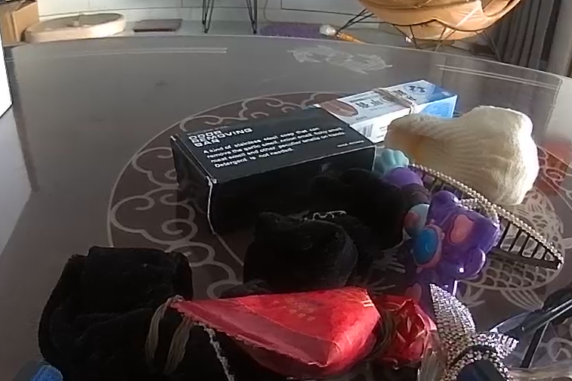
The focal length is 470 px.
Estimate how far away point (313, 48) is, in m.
0.489
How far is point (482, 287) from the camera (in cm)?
19.7
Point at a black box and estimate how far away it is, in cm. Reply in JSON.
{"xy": [244, 168], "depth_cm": 20.5}
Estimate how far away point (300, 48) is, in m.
0.487
